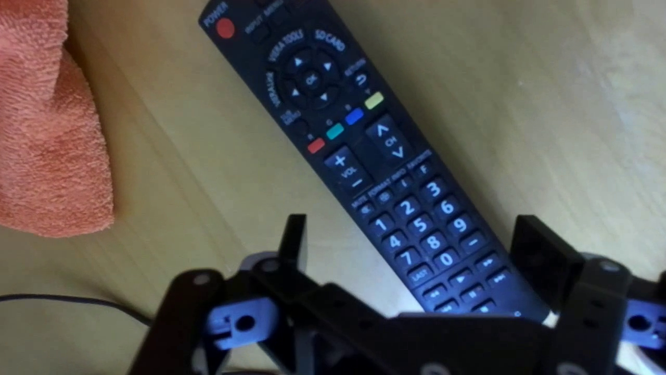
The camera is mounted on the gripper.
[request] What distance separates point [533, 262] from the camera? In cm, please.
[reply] Roughly 14.2 cm.
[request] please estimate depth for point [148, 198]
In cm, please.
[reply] Roughly 21.4 cm.
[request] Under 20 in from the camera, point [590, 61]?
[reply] Yes.
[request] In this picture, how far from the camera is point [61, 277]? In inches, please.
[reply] Roughly 9.2 in.
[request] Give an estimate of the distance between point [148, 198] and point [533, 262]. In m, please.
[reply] Roughly 0.194 m.
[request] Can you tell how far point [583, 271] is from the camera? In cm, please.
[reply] Roughly 11.3 cm.
